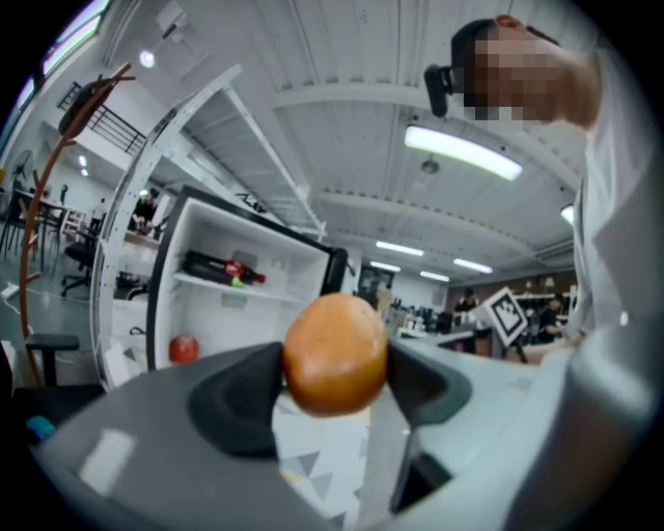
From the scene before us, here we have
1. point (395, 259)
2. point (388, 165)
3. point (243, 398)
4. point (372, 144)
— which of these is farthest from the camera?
point (395, 259)

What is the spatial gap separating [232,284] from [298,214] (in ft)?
5.006

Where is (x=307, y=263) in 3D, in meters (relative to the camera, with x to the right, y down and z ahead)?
(-0.086, -0.004, 0.514)

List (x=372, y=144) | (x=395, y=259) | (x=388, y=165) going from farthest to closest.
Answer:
(x=395, y=259) → (x=388, y=165) → (x=372, y=144)

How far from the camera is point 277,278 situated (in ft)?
1.873

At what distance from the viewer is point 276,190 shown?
129.4 cm

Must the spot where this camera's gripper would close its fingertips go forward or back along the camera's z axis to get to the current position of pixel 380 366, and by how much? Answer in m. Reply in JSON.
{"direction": "back", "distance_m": 0.034}

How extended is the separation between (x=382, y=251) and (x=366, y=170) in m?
3.357

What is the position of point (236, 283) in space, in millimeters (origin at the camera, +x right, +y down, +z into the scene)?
(-237, 45, 344)

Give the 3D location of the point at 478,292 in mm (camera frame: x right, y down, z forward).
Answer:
(5374, 1028, 4520)

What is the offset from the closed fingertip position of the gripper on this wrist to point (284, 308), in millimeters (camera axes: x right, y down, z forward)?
(-187, 107, 443)

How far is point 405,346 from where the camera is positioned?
0.074 m

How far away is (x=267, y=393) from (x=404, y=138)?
2132 millimetres

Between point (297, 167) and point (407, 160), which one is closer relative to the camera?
point (407, 160)

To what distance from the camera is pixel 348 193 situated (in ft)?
9.102

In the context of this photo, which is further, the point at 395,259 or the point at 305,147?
the point at 395,259

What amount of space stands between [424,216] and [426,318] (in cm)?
365.8

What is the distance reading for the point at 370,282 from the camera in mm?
5341

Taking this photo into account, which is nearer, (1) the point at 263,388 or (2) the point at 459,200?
(1) the point at 263,388

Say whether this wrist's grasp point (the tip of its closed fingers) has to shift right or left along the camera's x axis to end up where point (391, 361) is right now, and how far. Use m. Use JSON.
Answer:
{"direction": "right", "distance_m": 0.026}

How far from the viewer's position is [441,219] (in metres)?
2.413

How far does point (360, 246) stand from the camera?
5.134 meters

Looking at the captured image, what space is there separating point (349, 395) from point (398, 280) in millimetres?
5722

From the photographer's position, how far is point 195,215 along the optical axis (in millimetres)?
267

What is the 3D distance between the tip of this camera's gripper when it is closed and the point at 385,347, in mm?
36

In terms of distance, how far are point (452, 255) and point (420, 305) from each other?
2061 mm

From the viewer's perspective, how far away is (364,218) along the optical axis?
353.3 centimetres
